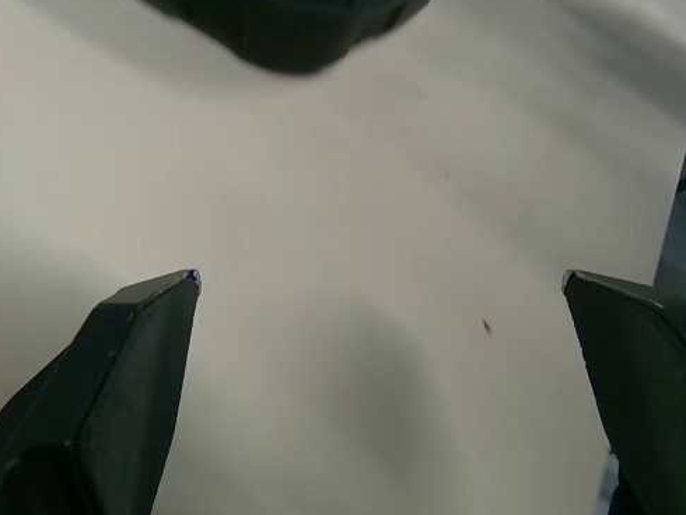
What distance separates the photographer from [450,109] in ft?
0.73

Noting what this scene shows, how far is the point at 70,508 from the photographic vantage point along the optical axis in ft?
0.20

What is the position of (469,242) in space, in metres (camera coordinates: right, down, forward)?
(0.042, -0.005, 0.182)

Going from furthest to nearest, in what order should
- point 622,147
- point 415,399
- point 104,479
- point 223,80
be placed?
point 622,147, point 223,80, point 415,399, point 104,479

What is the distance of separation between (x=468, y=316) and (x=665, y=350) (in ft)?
0.30

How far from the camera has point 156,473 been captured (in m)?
0.08

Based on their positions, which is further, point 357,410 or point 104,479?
point 357,410

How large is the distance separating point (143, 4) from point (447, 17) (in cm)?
14.1

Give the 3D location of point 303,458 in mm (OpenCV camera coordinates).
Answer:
(-9, 46, 125)

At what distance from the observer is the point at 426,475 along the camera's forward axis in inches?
5.20

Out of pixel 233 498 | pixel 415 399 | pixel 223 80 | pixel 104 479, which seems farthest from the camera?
pixel 223 80

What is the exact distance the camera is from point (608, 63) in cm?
29.0

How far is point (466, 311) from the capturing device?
0.538ft

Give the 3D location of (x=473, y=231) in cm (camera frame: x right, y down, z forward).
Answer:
(4.4, -0.9, 18.6)

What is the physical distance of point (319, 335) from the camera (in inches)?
5.69

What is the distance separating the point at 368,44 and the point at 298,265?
122 mm

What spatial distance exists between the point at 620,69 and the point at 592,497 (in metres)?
0.23

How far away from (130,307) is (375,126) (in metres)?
0.14

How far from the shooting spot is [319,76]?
0.687ft

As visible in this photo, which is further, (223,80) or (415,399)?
(223,80)

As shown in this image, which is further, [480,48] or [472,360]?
[480,48]

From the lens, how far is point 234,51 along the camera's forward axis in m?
0.20
